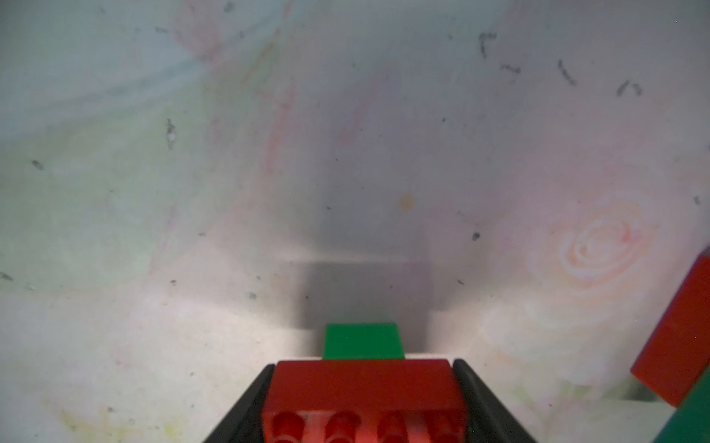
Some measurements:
- State the gripper-frame displacement from the fingertips to the green brick at (363, 342). Measure in centimetres. No need to be exact.
= 0 right, 0 up, 1 forward
- What's the depth to the red brick at (360, 380)? Measure in centimetres. No need to be exact. Number only.
= 8
